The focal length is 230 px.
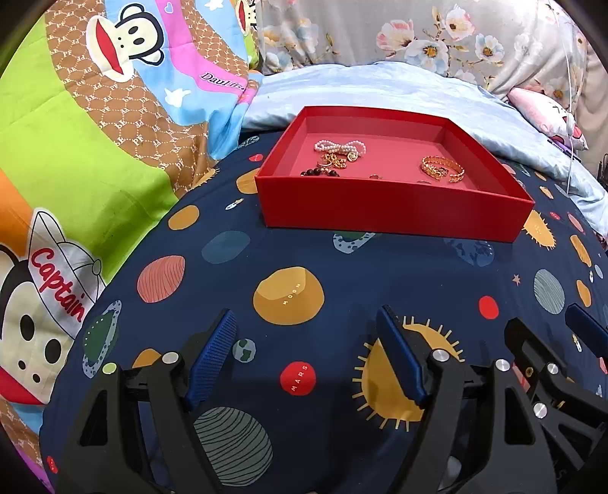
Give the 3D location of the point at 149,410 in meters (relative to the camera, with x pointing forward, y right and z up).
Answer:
(0.092, -0.094, -0.099)

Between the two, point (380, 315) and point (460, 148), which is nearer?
point (380, 315)

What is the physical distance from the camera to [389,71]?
754 mm

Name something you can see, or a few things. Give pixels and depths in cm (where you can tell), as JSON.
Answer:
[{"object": "pearl bracelet", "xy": [339, 146]}, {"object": "red open box", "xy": [391, 212], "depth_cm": 16.2}, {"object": "cartoon monkey quilt", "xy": [95, 133]}, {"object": "gold leaf bangle", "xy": [442, 168]}]

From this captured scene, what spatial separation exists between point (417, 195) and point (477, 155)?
0.17 metres

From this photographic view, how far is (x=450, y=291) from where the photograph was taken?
5.45 inches

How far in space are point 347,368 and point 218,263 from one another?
11.9 cm

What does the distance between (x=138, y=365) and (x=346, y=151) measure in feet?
1.00

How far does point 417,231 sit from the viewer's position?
17.0 centimetres

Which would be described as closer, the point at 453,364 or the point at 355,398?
the point at 453,364

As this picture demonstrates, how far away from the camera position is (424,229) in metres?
0.17

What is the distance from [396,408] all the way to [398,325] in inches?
2.03

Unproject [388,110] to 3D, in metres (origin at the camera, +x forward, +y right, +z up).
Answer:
(0.298, 0.129, 0.210)

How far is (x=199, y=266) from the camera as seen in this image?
17.0cm

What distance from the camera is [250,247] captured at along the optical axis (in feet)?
0.59

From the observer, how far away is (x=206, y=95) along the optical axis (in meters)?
0.35

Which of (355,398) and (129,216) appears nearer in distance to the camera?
(355,398)

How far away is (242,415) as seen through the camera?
0.317ft
